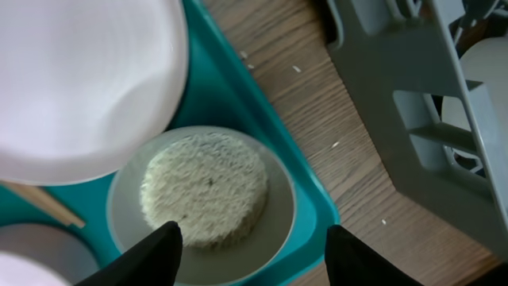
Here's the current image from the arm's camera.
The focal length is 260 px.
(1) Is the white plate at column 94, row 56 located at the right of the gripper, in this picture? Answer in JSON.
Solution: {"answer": false}
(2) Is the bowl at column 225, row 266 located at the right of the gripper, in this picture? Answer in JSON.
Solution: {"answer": false}
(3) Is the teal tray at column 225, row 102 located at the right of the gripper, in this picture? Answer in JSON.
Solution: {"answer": false}
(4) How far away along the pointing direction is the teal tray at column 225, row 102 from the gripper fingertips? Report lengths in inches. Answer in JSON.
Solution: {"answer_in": 4.6}
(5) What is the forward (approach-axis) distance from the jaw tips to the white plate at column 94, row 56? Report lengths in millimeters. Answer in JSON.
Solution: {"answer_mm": 108}
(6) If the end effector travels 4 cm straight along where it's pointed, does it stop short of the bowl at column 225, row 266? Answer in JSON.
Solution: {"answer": true}
